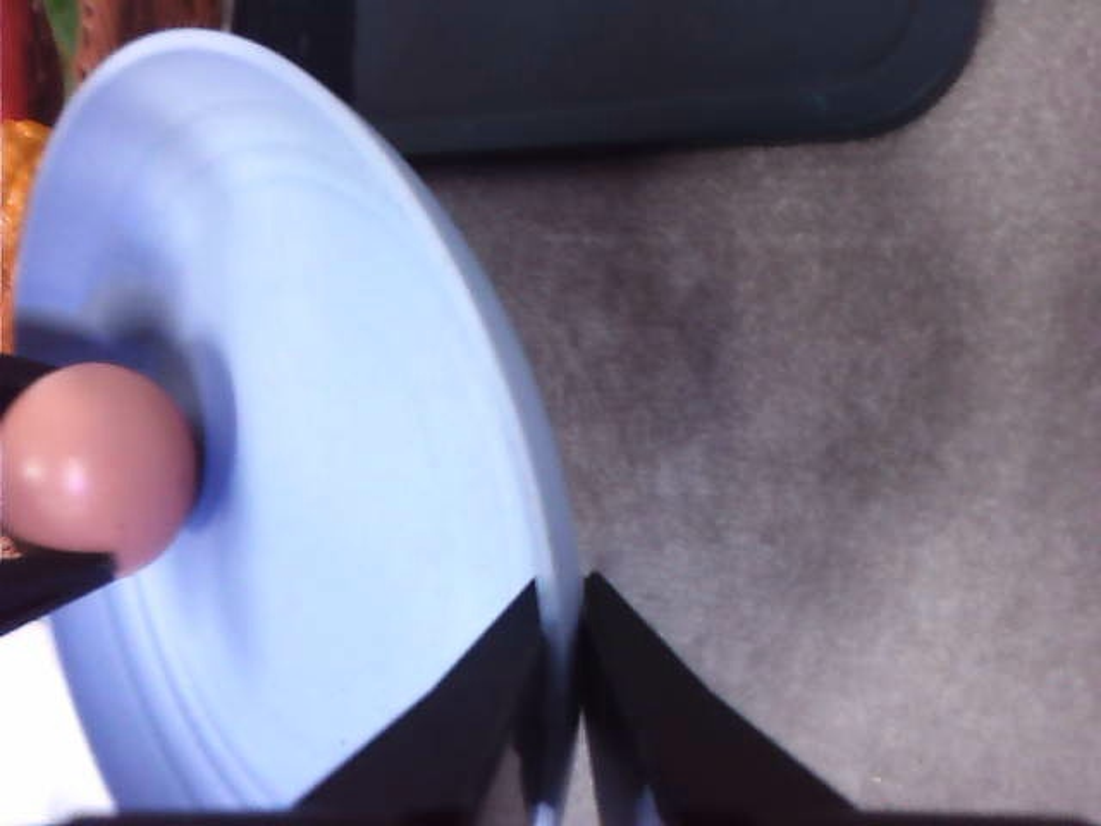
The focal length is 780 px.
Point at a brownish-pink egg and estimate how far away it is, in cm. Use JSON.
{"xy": [97, 446], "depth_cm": 17.7}
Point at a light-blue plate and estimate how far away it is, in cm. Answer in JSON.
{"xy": [231, 240], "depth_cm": 17.3}
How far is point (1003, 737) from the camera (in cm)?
16.6
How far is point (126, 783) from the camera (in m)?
0.19
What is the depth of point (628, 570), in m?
0.22
